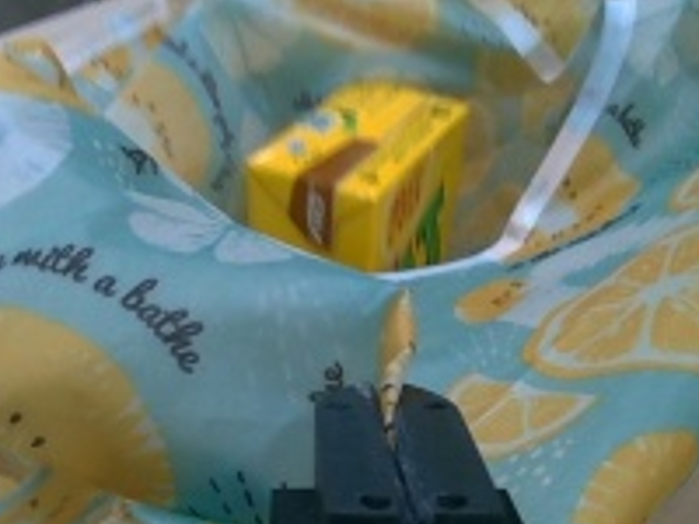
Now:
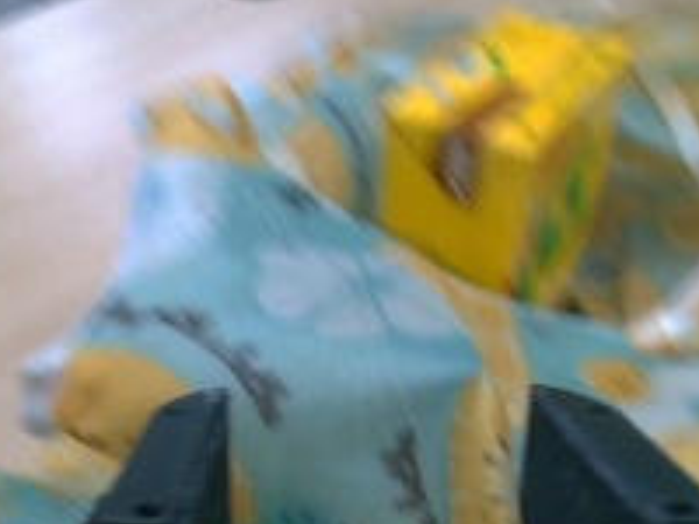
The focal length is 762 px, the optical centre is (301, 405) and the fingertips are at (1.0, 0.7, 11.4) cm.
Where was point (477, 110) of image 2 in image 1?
[328, 158]
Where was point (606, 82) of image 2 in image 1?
[446, 130]
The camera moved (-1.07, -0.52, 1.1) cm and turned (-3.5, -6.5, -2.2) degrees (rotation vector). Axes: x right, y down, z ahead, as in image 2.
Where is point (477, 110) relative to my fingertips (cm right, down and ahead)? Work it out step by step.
Same point in image 1: (328, 158)
Lens distortion: small
Without the rotation = (328, 158) rotated by (3.5, 6.5, 2.2) degrees = (428, 105)
Disparity in x = 428 - 477 = -49 px
Pixels from centre = 428 - 301 = 127 px
Depth = (focal length * move right - pixels from centre * move ahead) / disparity = (762 * (-1.07) - 127 * 1.1) / (-49) = (-815.34 - 139.7) / (-49) = -955.04 / (-49) = 19.5 cm
Right of the camera = (x - centre x) * depth / focal length = (477 - 301) * 19.5 / 762 = 4.5 cm
Down from the camera = (y - centre y) * depth / focal length = (110 - 405) * 19.5 / 762 = -7.5 cm
From the fingertips = (right, down, depth) - fingertips = (4.5, -7.5, 19.5) - (1.0, 0.7, 11.4) = (3.5, -8.2, 8.1) cm
Between the fingers? no
